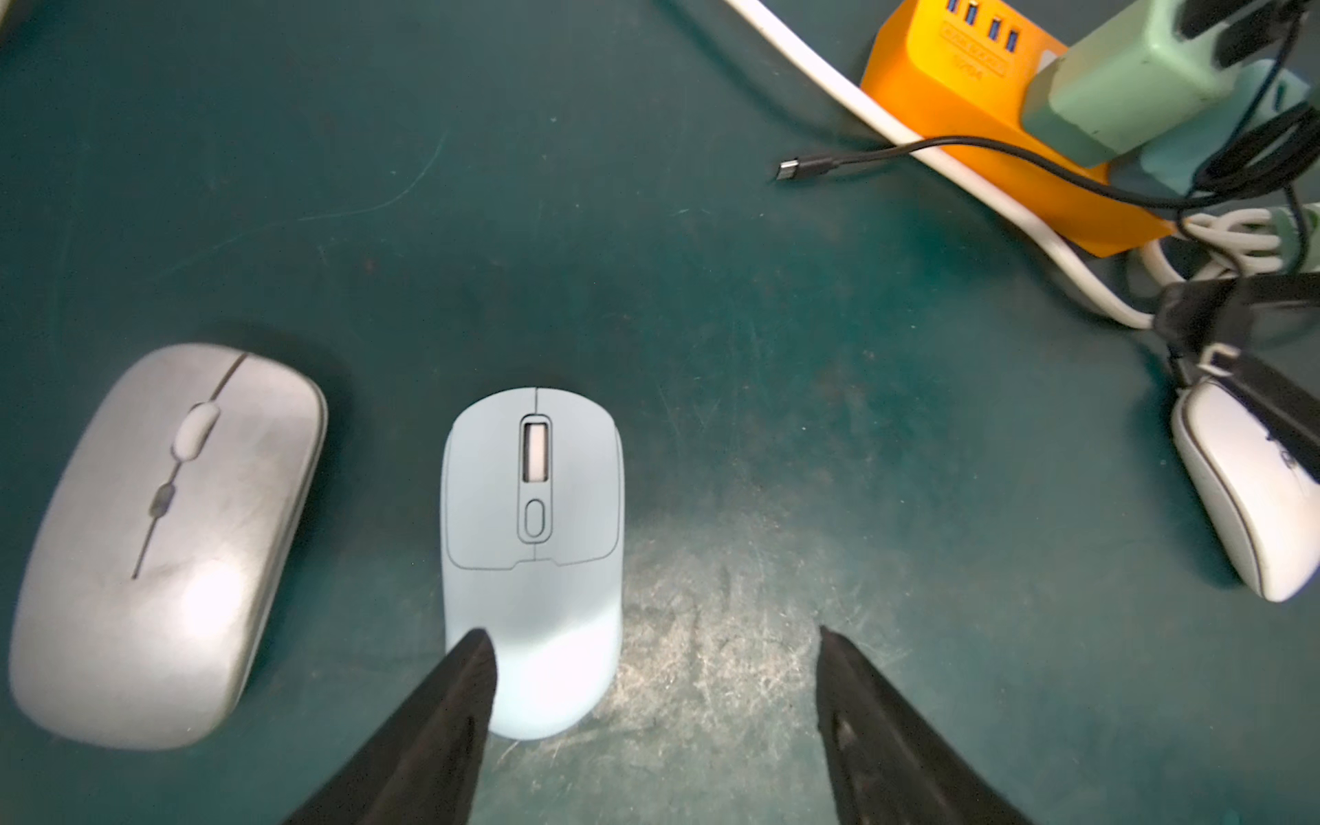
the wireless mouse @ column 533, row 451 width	54 mm.
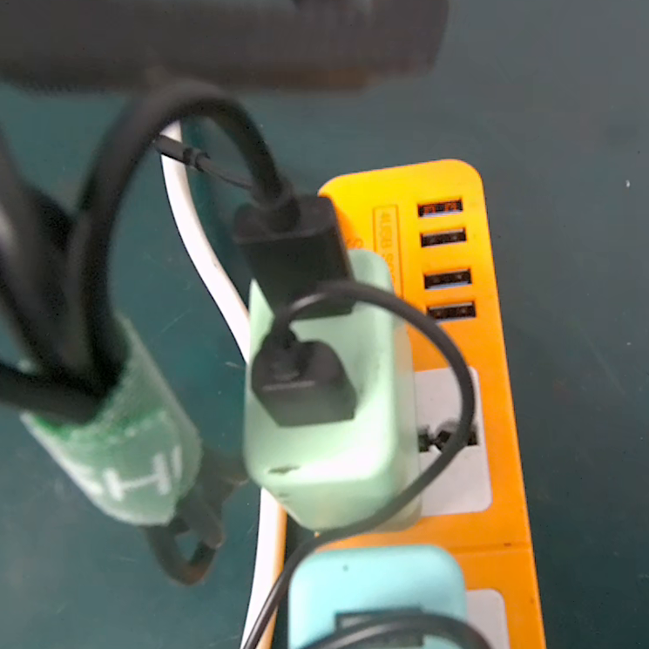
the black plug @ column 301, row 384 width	17 mm.
